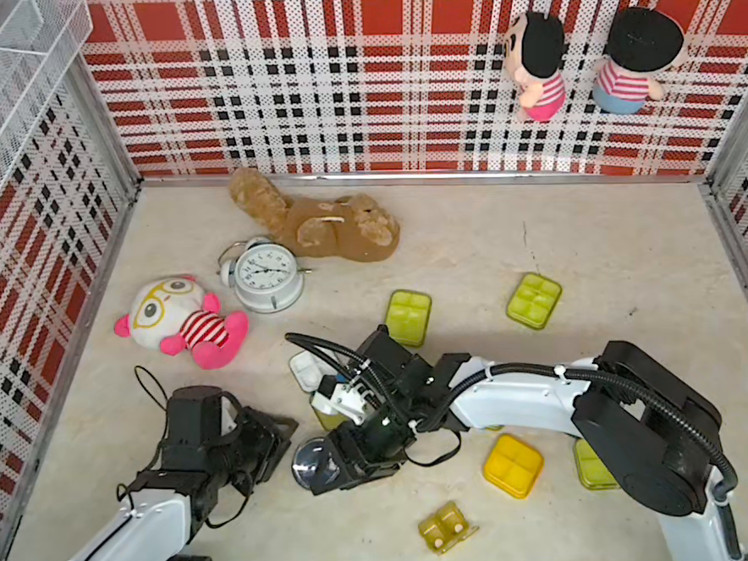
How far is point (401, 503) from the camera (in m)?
0.845
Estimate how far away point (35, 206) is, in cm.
97.2
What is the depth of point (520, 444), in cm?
89.5
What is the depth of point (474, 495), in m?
0.856
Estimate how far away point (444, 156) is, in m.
1.276
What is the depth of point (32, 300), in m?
0.960
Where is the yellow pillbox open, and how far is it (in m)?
(513, 467), 0.865 m
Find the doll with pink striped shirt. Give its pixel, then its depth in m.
(536, 56), 0.973 m
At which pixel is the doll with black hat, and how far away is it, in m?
(642, 42), 0.946 m
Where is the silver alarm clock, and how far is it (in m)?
(264, 275), 1.045 m
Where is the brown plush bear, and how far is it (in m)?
(352, 228), 1.035 m
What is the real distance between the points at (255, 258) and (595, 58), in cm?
68.4
